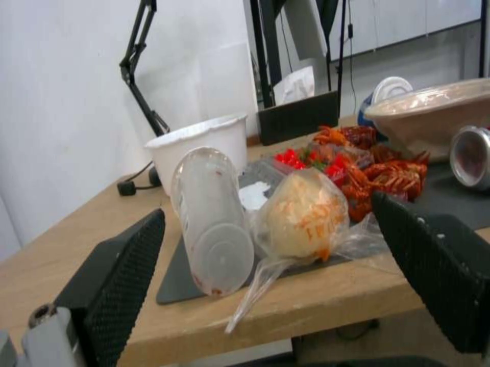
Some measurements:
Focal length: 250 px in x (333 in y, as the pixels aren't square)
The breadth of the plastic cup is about 5.9 centimeters.
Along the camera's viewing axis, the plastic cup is 22.7 centimeters out.
